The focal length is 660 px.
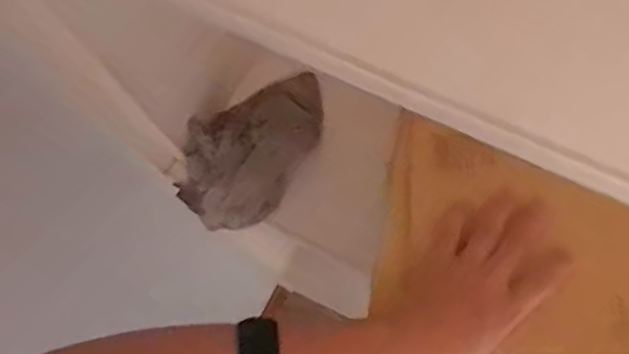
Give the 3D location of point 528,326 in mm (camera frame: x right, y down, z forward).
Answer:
(164, 115, 492)

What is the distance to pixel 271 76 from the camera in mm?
782

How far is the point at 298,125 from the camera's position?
69.1 centimetres

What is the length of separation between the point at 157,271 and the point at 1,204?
0.684ft

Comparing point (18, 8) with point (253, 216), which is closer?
point (18, 8)

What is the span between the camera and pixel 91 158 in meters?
0.593

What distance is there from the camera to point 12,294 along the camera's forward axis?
617 mm

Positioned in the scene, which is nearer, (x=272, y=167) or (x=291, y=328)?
(x=291, y=328)

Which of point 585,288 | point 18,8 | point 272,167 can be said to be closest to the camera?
point 18,8

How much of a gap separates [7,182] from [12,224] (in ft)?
0.154

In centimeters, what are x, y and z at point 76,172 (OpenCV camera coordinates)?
(-19.6, -0.4, 59.2)

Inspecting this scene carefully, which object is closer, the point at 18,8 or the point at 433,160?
the point at 18,8

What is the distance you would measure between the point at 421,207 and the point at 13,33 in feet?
0.969

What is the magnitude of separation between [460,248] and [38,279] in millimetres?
379

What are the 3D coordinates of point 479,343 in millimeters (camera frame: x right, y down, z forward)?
(116, 116, 454)

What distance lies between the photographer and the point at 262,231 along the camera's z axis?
107.9cm

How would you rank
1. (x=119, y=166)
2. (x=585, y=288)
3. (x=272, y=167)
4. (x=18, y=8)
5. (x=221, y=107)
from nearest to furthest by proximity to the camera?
(x=18, y=8) < (x=585, y=288) < (x=119, y=166) < (x=272, y=167) < (x=221, y=107)

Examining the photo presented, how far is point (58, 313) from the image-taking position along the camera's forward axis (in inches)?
26.07

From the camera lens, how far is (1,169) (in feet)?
1.758

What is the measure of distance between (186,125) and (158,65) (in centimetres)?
13.0

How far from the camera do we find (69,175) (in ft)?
1.926

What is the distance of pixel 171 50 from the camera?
0.570 m

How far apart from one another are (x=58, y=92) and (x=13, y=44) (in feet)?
0.222
